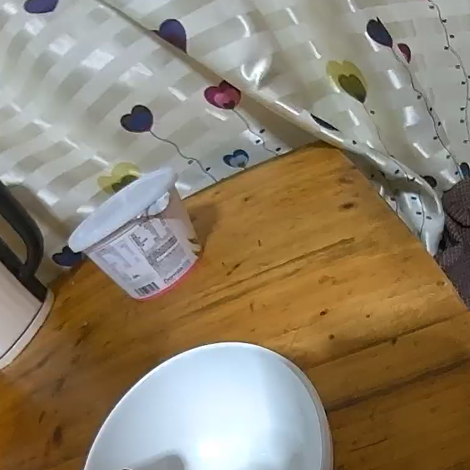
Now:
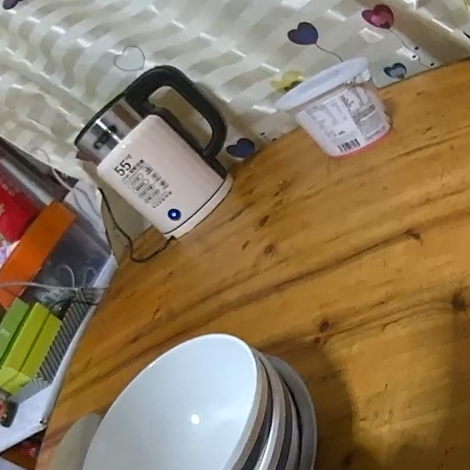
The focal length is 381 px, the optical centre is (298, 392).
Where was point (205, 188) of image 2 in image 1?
[21, 317]
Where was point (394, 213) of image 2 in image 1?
hidden
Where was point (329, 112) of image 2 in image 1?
[119, 255]
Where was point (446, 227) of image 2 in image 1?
hidden
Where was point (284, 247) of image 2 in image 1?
[69, 435]
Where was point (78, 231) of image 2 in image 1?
out of view
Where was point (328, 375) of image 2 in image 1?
out of view
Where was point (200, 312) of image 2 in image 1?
out of view
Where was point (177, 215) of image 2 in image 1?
out of view
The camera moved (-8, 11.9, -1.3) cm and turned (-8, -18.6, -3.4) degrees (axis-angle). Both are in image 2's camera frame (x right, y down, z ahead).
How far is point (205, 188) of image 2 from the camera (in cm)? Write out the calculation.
Same point in image 1: (21, 317)
Lens distortion: too large to triangulate
Depth by eye: about 49.1 cm
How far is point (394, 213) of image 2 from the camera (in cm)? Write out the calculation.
Same point in image 1: hidden, so can't triangulate
Depth by eye: about 26.6 cm
